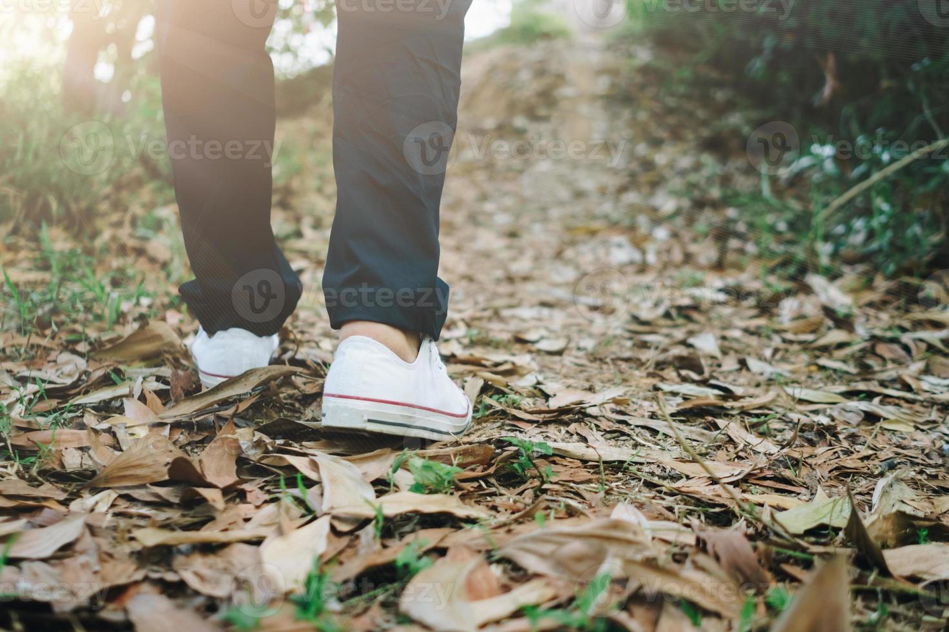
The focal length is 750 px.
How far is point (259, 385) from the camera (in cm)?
79.0
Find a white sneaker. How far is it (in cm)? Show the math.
Pixel: (393, 393)
Edge pixels: (326, 377), (470, 411)
Size in pixels = √((470 - 326)² + (411 - 377)²) = 148 px
Actual size ≈ 13.5 cm
Distance = focal length × actual size / size in pixels = 750 × 13.5 / 148 = 68.4 cm
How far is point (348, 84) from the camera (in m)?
0.68
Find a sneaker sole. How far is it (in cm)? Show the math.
Pixel: (391, 419)
Edge pixels: (323, 409), (469, 426)
Size in pixels = √((469 - 323)² + (426 - 409)²) = 147 px
Actual size ≈ 13.4 cm
Distance = focal length × actual size / size in pixels = 750 × 13.4 / 147 = 68.4 cm
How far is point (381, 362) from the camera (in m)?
0.68
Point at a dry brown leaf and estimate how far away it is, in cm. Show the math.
Pixel: (617, 557)
Edge pixels: (512, 538), (736, 593)
Size in pixels = √((736 - 512)² + (593 - 538)²) = 231 px
Actual size ≈ 16.2 cm
Distance = focal length × actual size / size in pixels = 750 × 16.2 / 231 = 52.6 cm
